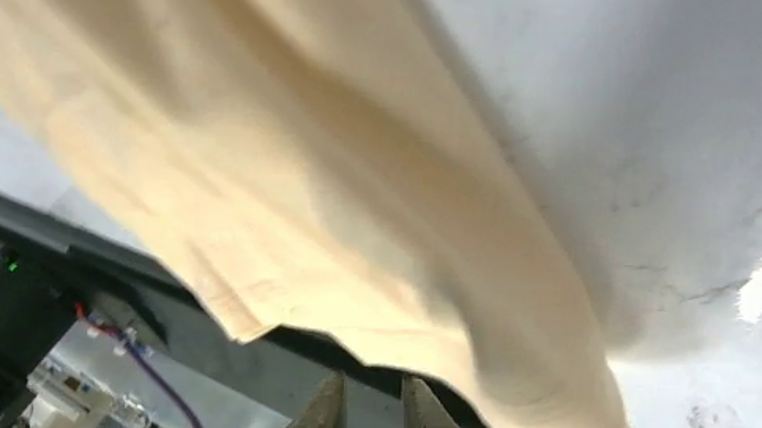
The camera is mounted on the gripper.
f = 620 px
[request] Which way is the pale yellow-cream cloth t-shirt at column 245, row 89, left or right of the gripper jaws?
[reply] Left for the pale yellow-cream cloth t-shirt at column 245, row 89.
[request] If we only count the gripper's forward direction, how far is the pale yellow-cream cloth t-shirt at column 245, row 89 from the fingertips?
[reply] It's 0.9 in.
